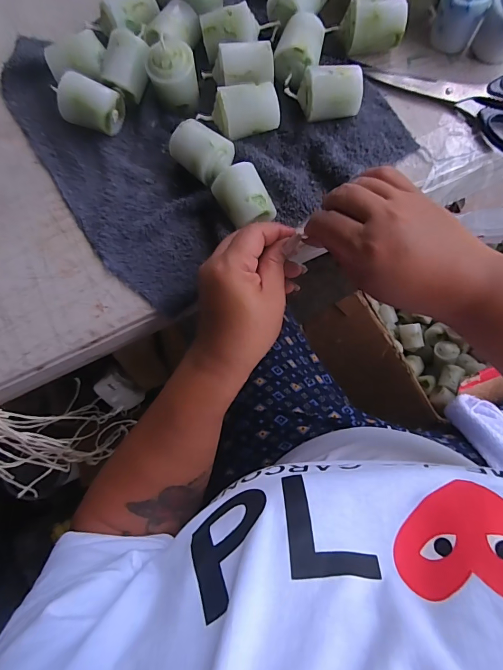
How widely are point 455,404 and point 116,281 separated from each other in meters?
0.43

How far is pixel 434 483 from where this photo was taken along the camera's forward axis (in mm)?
222

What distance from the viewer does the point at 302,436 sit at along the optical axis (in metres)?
0.42

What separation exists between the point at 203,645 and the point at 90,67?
40.2cm

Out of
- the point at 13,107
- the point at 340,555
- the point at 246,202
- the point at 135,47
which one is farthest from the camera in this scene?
the point at 13,107

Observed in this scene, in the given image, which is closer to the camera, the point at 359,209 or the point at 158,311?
the point at 359,209

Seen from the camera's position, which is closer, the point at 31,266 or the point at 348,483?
the point at 348,483

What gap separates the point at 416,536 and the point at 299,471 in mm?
78

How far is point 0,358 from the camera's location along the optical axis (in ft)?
0.99

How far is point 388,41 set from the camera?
309mm

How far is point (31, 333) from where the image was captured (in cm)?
30.5

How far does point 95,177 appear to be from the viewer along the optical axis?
318mm

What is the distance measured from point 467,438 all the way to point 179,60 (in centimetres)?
49.1

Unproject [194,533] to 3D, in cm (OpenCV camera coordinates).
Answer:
(-3.6, 12.5, 23.0)

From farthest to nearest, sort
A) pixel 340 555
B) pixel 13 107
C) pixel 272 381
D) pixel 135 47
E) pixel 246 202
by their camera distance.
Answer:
1. pixel 272 381
2. pixel 13 107
3. pixel 135 47
4. pixel 246 202
5. pixel 340 555

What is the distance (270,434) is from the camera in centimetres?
42.2

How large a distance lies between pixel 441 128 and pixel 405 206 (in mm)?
146

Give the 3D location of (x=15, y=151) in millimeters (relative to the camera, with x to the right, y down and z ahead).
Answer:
(-212, -165, 334)

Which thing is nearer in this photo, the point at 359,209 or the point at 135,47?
the point at 359,209

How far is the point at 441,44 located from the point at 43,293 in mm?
398

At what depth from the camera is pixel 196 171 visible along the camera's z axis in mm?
289

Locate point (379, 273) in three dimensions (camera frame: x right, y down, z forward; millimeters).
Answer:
(80, -38, 229)

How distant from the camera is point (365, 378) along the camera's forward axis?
2.119 ft
